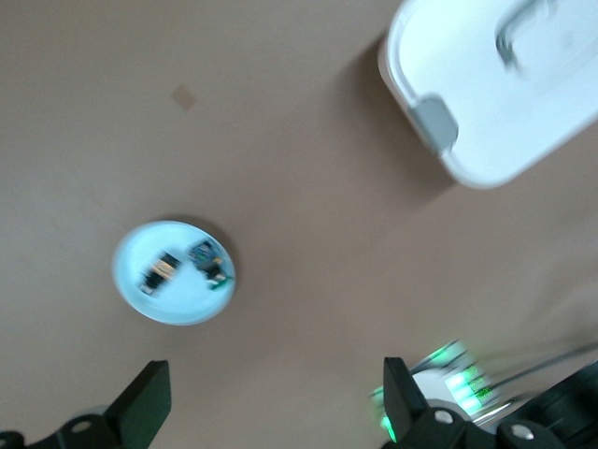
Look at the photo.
point column 428, row 198 camera depth: 0.598 m
point column 118, row 161 depth (from camera): 0.536 m
farther from lens, point column 109, row 311 or point column 348, row 414: Point column 348, row 414
point column 270, row 354 z-depth: 0.678 m
measured distance point column 428, row 198 to point column 109, row 311: 0.574 m
camera depth of point column 291, row 103: 0.529 m
depth to point column 456, row 124: 0.407 m
